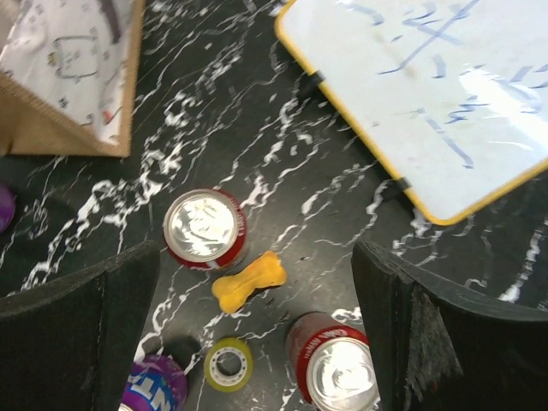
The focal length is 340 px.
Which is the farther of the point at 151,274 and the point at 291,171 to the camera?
the point at 291,171

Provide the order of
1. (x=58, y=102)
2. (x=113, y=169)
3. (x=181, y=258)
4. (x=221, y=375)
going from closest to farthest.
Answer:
(x=181, y=258) < (x=58, y=102) < (x=221, y=375) < (x=113, y=169)

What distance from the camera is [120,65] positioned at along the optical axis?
34.9 cm

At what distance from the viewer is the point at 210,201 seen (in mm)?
254

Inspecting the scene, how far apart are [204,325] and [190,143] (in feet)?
0.651

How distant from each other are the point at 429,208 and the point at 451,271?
0.080 metres

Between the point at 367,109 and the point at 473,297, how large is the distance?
0.306 metres

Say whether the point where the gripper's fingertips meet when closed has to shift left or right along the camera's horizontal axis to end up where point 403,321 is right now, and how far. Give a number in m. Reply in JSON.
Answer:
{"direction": "right", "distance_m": 0.045}

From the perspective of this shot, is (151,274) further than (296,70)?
No

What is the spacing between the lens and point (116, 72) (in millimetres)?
344

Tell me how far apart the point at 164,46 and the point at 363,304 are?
1.287 ft

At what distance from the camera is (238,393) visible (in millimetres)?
334

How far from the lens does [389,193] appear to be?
353mm

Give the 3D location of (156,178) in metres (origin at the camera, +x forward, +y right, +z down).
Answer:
(0.371, -0.131, -0.033)

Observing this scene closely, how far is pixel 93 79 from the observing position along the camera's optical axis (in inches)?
12.28

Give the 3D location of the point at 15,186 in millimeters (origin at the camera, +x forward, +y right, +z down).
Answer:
(361, -281, -24)

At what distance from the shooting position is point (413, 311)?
0.292ft

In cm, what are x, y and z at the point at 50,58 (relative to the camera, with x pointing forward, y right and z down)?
(26.6, -17.9, -12.0)

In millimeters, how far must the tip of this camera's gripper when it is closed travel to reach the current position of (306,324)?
173

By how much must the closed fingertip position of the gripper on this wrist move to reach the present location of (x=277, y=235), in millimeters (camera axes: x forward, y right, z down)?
(216, 12, 13)

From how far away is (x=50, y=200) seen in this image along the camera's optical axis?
1.181 feet

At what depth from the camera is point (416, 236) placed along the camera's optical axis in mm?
373

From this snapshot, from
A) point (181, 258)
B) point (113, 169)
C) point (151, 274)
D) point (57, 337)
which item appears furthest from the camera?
point (113, 169)

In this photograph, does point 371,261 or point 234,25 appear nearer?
point 371,261

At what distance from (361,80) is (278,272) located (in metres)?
0.219

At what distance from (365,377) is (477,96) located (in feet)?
0.888

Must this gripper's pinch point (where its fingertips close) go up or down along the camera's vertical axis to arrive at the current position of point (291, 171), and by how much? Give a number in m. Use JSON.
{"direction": "up", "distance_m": 0.058}
